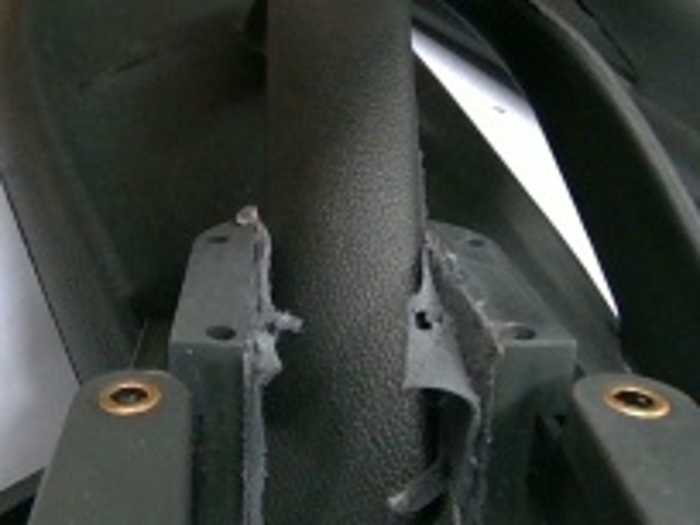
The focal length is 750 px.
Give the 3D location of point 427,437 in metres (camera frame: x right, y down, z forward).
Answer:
(0.009, 0.020, 0.088)

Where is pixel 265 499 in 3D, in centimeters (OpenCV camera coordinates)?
(-1.0, 2.7, 8.5)

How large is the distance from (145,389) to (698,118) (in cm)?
20.6

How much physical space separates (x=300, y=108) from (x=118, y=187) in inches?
2.35

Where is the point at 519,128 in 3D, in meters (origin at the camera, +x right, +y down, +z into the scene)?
(0.053, -0.042, 0.240)

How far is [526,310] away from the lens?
0.280 feet

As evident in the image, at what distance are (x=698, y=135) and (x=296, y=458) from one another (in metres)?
0.189

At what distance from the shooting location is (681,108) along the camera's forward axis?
0.227 meters

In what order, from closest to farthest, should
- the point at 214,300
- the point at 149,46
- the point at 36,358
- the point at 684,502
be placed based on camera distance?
the point at 684,502 < the point at 214,300 < the point at 36,358 < the point at 149,46

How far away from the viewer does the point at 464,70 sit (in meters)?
0.247

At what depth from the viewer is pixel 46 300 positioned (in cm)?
13.6

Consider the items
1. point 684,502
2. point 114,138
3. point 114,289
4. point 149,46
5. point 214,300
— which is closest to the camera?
point 684,502

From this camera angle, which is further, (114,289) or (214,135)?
(214,135)

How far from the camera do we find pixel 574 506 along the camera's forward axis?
7.3cm

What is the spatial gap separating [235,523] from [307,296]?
0.097ft

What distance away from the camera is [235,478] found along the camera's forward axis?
3.07 inches

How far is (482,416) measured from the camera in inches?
3.19

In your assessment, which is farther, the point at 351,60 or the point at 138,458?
the point at 351,60

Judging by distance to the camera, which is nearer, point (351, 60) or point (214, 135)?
point (351, 60)

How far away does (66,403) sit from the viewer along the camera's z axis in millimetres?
137

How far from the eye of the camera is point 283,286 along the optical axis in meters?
0.097

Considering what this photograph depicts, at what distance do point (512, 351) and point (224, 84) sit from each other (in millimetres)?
134
